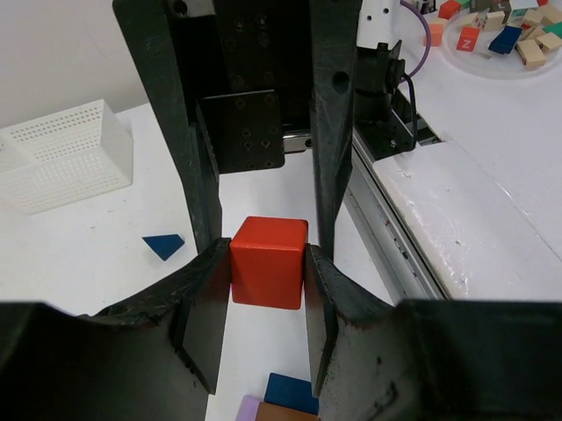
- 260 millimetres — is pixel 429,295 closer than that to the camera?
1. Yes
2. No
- 2
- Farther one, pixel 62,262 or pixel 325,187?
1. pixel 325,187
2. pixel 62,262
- 2
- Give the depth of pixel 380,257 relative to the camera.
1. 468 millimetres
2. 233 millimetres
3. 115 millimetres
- 1
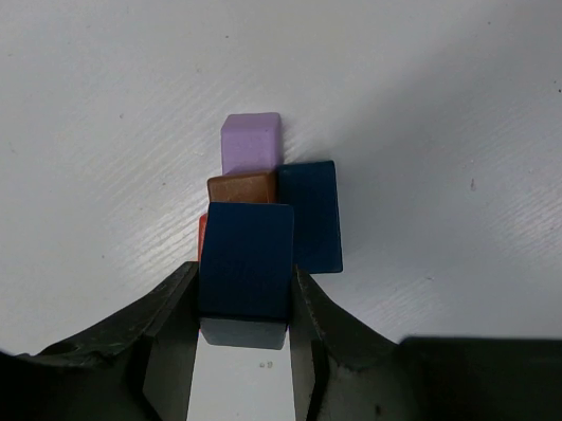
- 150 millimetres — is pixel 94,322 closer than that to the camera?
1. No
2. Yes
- 1
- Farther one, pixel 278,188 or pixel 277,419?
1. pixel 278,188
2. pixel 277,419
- 2
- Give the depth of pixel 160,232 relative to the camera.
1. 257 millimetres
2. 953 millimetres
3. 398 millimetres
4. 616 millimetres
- 1
